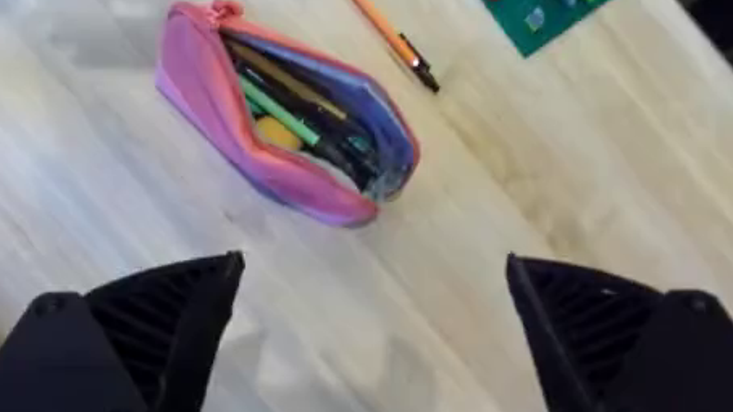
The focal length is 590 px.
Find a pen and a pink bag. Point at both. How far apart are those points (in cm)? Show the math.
Pen: pixel (396, 37), depth: about 54.7 cm
Pink bag: pixel (197, 78), depth: about 44.5 cm
Difference across the image: about 16.6 cm
Depth difference = 54.7 - 44.5 = 10.2 cm
Straight-line distance = sqrt(difference across the image^2 + depth difference^2) = sqrt(16.6^2 + 10.2^2) = 19.5 cm
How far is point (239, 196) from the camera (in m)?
0.494
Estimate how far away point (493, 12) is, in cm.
58.5
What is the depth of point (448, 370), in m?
0.510
